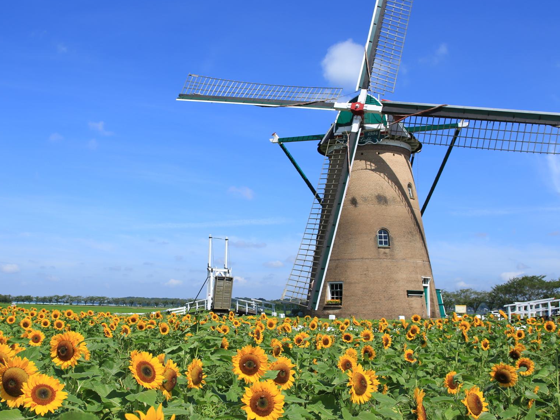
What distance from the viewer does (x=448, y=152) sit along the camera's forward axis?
22475 millimetres

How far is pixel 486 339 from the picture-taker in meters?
9.04

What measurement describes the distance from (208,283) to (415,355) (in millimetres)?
18266

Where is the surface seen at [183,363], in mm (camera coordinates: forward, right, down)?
(6044, -1165, 1850)

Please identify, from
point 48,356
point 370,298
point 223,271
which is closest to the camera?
point 48,356

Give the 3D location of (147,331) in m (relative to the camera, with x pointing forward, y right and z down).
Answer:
(7.79, -2.08, 1.90)

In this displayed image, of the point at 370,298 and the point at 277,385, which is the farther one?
the point at 370,298

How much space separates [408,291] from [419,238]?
254 cm

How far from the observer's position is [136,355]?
10.8ft

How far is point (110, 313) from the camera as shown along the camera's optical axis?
1163cm

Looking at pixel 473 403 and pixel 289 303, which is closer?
pixel 473 403

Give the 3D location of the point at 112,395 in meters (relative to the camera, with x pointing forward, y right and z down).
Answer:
(3.34, -1.13, 1.25)

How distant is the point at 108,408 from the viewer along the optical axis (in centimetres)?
342

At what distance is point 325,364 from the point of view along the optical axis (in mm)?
5566

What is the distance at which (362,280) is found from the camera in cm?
2141

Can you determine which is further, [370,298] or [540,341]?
[370,298]

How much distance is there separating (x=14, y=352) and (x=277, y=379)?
202 centimetres

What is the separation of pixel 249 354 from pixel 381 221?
1864 centimetres

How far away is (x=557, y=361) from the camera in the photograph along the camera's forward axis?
7.40 m

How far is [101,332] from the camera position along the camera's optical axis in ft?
28.0

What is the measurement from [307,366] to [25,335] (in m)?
3.59

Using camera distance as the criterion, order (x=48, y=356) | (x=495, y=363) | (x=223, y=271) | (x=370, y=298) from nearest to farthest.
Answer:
(x=48, y=356) → (x=495, y=363) → (x=370, y=298) → (x=223, y=271)

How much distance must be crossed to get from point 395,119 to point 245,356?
20.6 m
